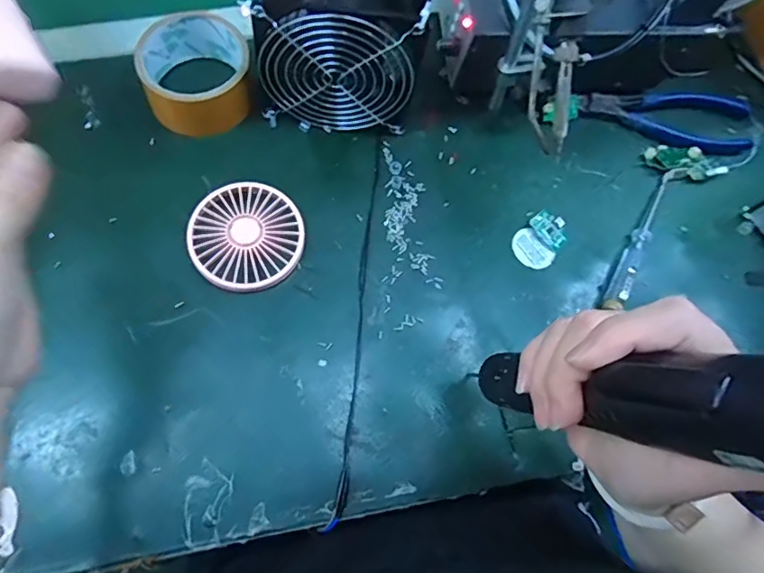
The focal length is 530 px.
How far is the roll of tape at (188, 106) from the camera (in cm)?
43.1
